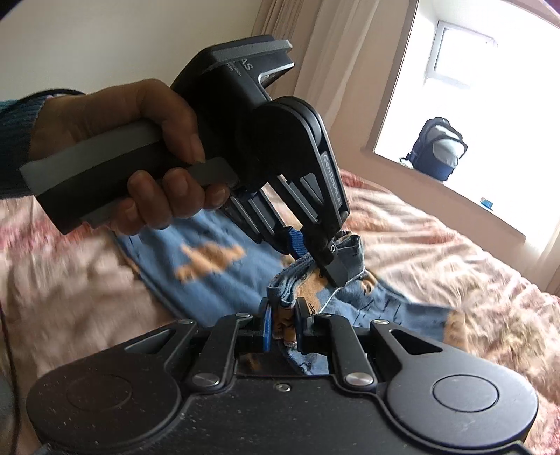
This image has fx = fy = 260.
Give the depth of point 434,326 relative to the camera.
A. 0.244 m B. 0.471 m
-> A.
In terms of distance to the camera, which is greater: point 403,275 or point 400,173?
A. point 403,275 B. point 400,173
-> B.
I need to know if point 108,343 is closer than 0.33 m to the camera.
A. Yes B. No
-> A.
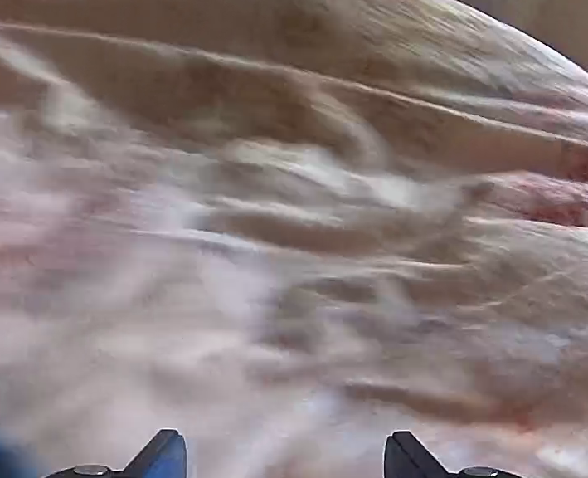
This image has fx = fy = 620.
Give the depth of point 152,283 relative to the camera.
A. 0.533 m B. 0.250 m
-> B.
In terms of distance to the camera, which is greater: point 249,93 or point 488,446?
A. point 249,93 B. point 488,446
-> A.
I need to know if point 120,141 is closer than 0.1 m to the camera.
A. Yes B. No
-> B.
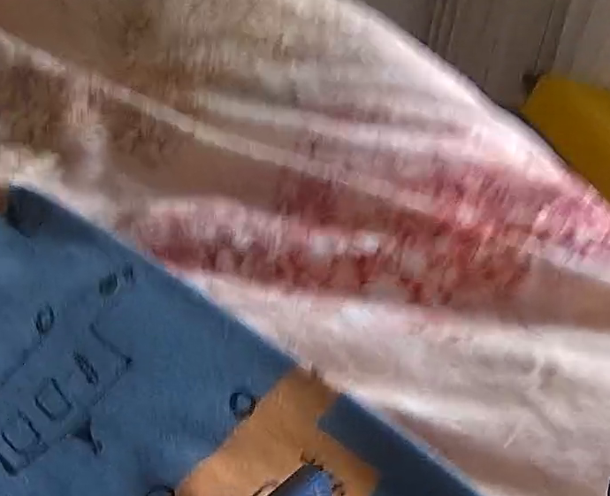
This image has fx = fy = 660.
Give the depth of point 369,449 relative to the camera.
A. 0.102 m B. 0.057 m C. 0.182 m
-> C.
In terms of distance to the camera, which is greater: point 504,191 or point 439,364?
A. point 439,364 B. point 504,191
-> B.
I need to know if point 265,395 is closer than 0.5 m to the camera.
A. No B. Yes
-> B.
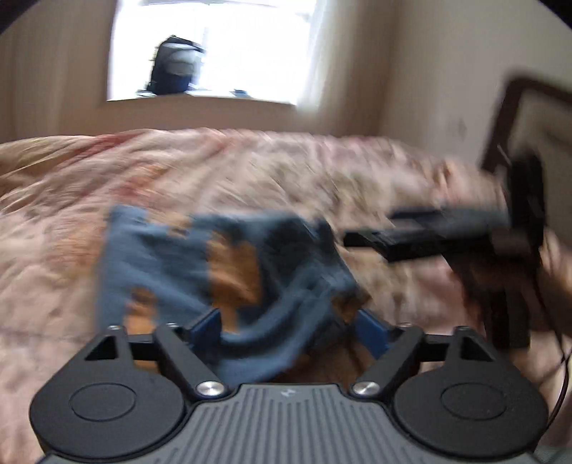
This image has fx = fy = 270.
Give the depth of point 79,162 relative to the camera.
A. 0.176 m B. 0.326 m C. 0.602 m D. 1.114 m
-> B.
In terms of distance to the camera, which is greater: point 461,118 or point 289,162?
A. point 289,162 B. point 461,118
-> B.
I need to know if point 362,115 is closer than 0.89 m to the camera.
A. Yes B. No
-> B.
